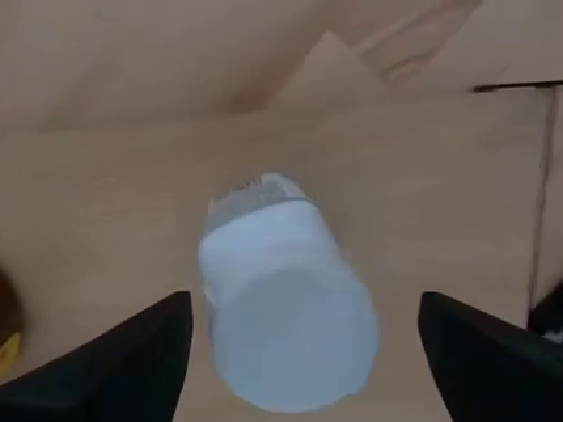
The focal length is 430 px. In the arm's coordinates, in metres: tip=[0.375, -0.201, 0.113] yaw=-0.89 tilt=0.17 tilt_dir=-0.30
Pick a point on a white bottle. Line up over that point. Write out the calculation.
White bottle: pixel (292, 321)
Going straight down, the gripper lands at: (310, 313)
Gap right in the image ≈ -0.007 m
Gap up in the image ≈ 0.004 m
Image right, in the arm's axes = (cos(yaw), sin(yaw)) = (cos(-0.89), sin(-0.89)) = (0.629, -0.777)
Image up, in the arm's axes = (-sin(yaw), cos(yaw)) = (0.777, 0.629)
Move = gap right × image right + gap up × image up = -0.007 × (0.629, -0.777) + 0.004 × (0.777, 0.629) = (-0.001, 0.008) m
Goal = tip + move = (0.375, -0.201) + (-0.001, 0.008) = (0.374, -0.193) m
Length of the move = √((-0.001)² + 0.008²) = 0.008 m
Lined up before moving (within 0.02 m)? 0.008 < 0.02, so yes
